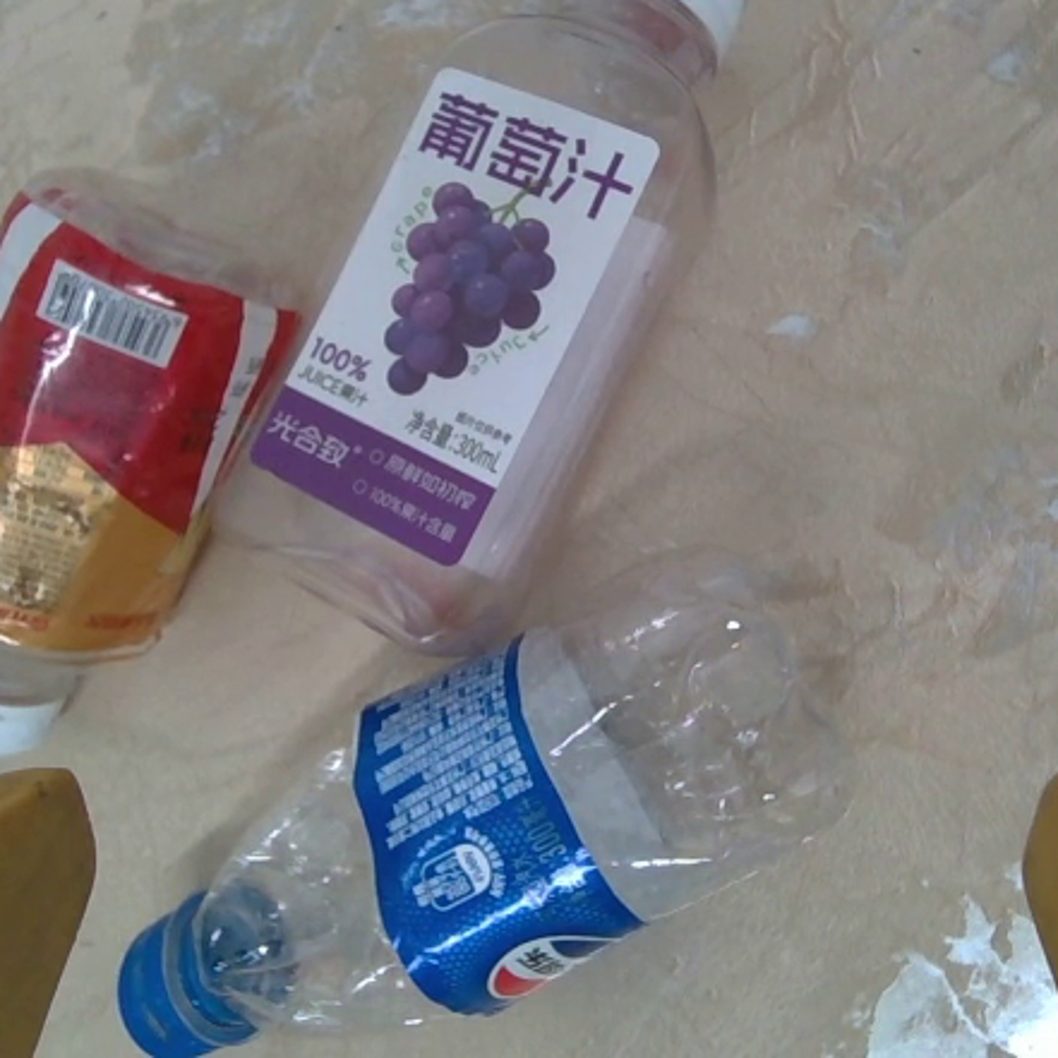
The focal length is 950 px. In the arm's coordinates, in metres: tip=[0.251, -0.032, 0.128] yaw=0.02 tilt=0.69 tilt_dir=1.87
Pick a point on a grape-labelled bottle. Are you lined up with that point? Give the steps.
Grape-labelled bottle: at (509, 315)
Spot straight below the gripper: (656, 751)
Offset right in the picture ≈ -0.027 m
Offset up in the picture ≈ 0.083 m
Picture right, in the arm's axes = (cos(yaw), sin(yaw)) = (cos(0.02), sin(0.02)) = (1.000, 0.020)
Picture up, in the arm's axes = (-sin(yaw), cos(yaw)) = (-0.020, 1.000)
Move = offset right × picture right + offset up × picture up = -0.027 × (1.000, 0.020) + 0.083 × (-0.020, 1.000) = (-0.029, 0.082) m
Target = tip + move = (0.251, -0.032) + (-0.029, 0.082) = (0.222, 0.050) m
Length of the move = √((-0.029)² + 0.082²) = 0.087 m
Lined up (within 0.02 m)? 0.087 ≥ 0.02, so no
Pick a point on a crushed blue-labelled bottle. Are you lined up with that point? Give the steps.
Crushed blue-labelled bottle: at (509, 831)
Spot straight below the gripper: (656, 751)
Offset right in the picture ≈ -0.025 m
Offset up in the picture ≈ -0.013 m
Picture right, in the arm's axes = (cos(yaw), sin(yaw)) = (cos(0.02), sin(0.02)) = (1.000, 0.020)
Picture up, in the arm's axes = (-sin(yaw), cos(yaw)) = (-0.020, 1.000)
Move = offset right × picture right + offset up × picture up = -0.025 × (1.000, 0.020) + (-0.013) × (-0.020, 1.000) = (-0.025, -0.013) m
Target = tip + move = (0.251, -0.032) + (-0.025, -0.013) = (0.226, -0.045) m
Length of the move = √((-0.025)² + (-0.013)²) = 0.028 m
Lined up (within 0.02 m)? 0.028 ≥ 0.02, so no
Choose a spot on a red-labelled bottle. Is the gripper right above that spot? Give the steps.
Red-labelled bottle: at (77, 471)
Spot straight below the gripper: (656, 751)
Offset right in the picture ≈ -0.113 m
Offset up in the picture ≈ 0.052 m
Picture right, in the arm's axes = (cos(yaw), sin(yaw)) = (cos(0.02), sin(0.02)) = (1.000, 0.020)
Picture up, in the arm's axes = (-sin(yaw), cos(yaw)) = (-0.020, 1.000)
Move = offset right × picture right + offset up × picture up = -0.113 × (1.000, 0.020) + 0.052 × (-0.020, 1.000) = (-0.114, 0.050) m
Target = tip + move = (0.251, -0.032) + (-0.114, 0.050) = (0.137, 0.018) m
Length of the move = √((-0.114)² + 0.050²) = 0.124 m
Lined up (within 0.02 m)? 0.124 ≥ 0.02, so no
